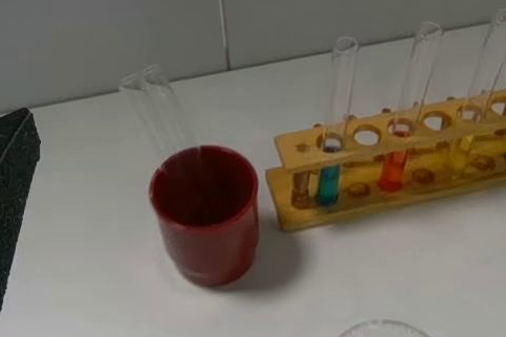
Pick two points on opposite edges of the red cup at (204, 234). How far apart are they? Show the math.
Actual size ~ 10.9 cm
Endpoints: (202, 145), (206, 286)
Size in pixels = sqrt((206 - 202)**2 + (286 - 145)**2) = 141 px
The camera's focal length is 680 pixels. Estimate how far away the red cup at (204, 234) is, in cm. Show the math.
Depth = focal length * actual size / size in pixels = 680 * 10.9 / 141 = 52.6 cm
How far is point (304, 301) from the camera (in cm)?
52.2
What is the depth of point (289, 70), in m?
0.69
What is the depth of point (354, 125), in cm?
52.1
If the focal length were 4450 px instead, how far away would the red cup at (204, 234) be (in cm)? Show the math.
Depth = focal length * actual size / size in pixels = 4450 * 10.9 / 141 = 344.0 cm
